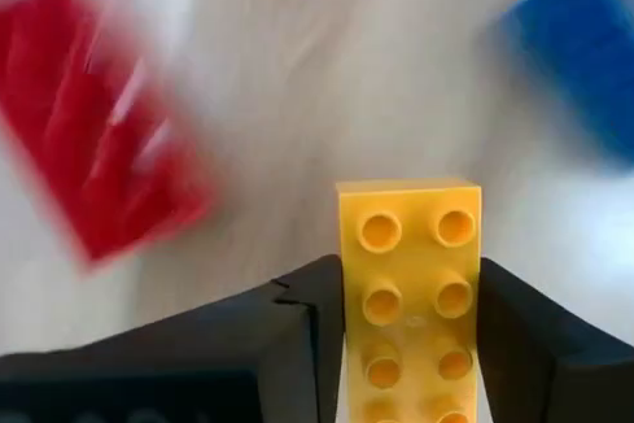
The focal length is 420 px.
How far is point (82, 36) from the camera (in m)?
0.108
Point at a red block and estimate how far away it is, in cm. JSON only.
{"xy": [69, 84], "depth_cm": 10.8}
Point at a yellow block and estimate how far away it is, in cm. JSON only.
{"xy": [409, 225], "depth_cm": 9.1}
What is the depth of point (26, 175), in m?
0.112
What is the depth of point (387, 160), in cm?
12.9
